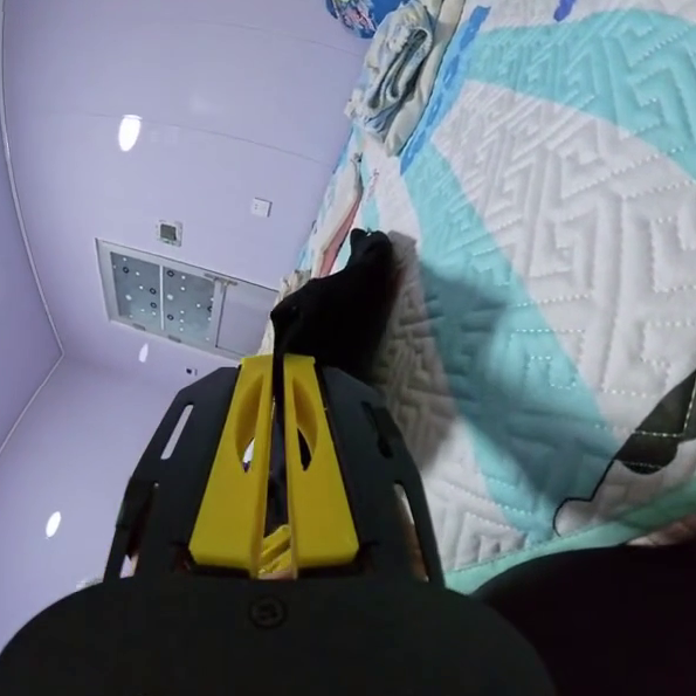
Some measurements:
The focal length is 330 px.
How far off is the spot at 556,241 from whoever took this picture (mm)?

From where the picture was taken, the spot at 556,241 is about 128mm away.

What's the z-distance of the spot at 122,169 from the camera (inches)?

In camera coordinates, the spot at 122,169 has a depth of 58.5in.

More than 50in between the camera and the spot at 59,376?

yes

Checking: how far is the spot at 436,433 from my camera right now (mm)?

The spot at 436,433 sits 180mm from the camera.

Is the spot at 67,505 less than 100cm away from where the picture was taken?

no

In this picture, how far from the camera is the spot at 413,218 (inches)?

Seen from the camera, the spot at 413,218 lies at a depth of 12.6in.

